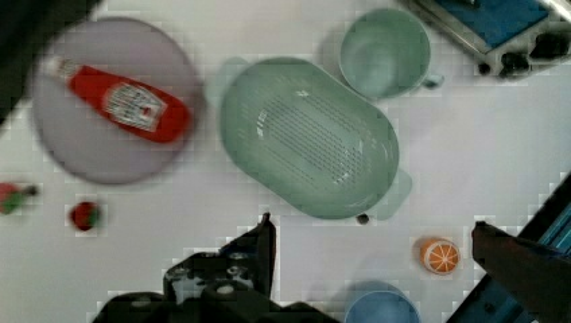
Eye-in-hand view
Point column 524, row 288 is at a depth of 13.5 cm.
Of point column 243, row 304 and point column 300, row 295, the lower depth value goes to point column 243, row 304.
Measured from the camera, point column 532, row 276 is 13.1 cm away.
